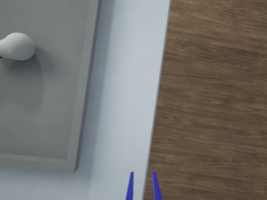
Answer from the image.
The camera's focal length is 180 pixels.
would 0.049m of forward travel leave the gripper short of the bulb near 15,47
No.

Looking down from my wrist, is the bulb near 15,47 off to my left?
Yes.

